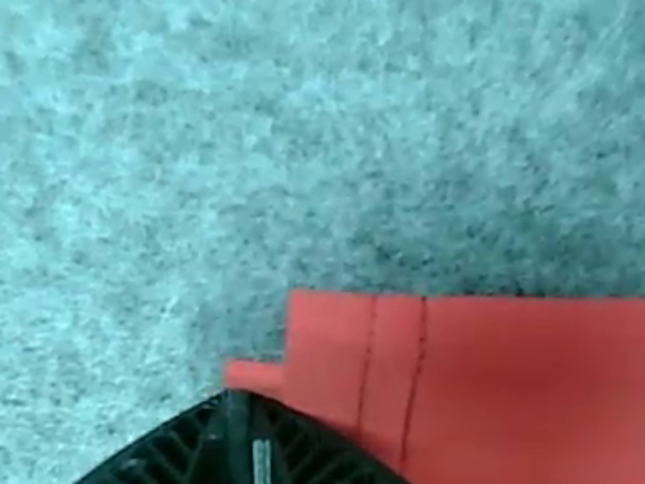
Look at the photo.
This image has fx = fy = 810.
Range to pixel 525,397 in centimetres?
11.8
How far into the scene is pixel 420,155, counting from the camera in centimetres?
10.4
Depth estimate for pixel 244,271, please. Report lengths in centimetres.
10.7
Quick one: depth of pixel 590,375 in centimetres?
11.7
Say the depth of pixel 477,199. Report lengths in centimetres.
10.6
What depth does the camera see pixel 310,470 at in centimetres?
9.8
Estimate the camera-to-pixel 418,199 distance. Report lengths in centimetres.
10.6
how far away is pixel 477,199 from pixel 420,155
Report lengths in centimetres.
1.0
